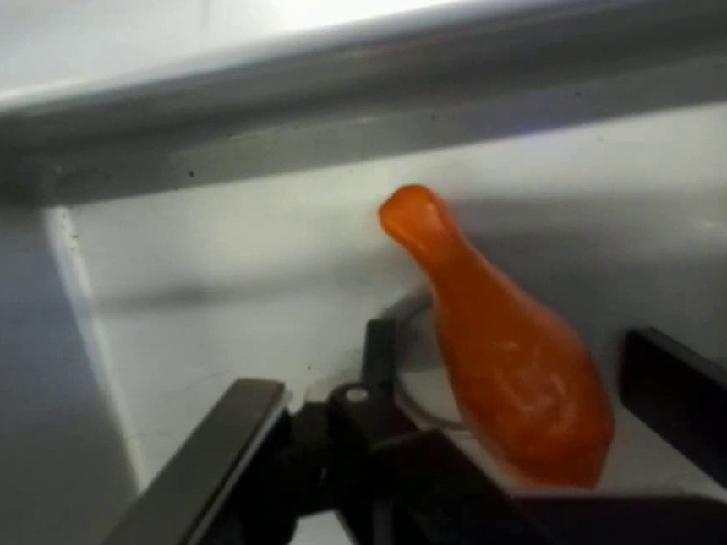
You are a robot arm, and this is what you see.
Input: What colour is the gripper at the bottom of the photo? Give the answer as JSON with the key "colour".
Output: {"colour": "black"}
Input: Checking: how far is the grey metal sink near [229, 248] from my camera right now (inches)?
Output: 7
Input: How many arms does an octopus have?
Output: Eight arms
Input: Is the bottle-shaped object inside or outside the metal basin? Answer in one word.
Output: Inside
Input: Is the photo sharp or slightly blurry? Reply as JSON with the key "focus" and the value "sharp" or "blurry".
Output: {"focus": "blurry"}
